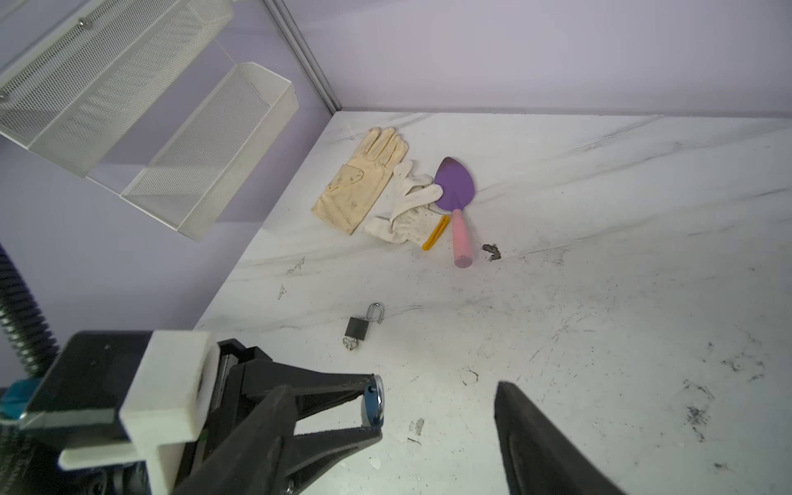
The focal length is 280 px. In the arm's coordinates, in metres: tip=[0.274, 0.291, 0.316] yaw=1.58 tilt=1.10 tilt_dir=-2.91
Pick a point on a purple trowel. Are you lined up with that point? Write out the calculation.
Purple trowel: at (452, 176)
Spot straight below the gripper: (487, 424)
Error right in the picture ≈ 0.008 m, after correcting for the viewing angle (in raw pixels, the point is left of the landing spot)
Error up in the picture ≈ 0.355 m
Picture right, in the arm's axes = (cos(yaw), sin(yaw)) = (cos(1.58), sin(1.58)) = (-0.009, 1.000)
Picture up, in the arm's axes = (-sin(yaw), cos(yaw)) = (-1.000, -0.009)
Move = error right × picture right + error up × picture up = 0.008 × (-0.009, 1.000) + 0.355 × (-1.000, -0.009) = (-0.355, 0.005) m
Goal = tip + move = (0.274, 0.291) + (-0.355, 0.005) = (-0.081, 0.296) m
Distance to move = √((-0.355)² + 0.005²) = 0.355 m
Lined up (within 0.02 m)? 0.355 ≥ 0.02, so no
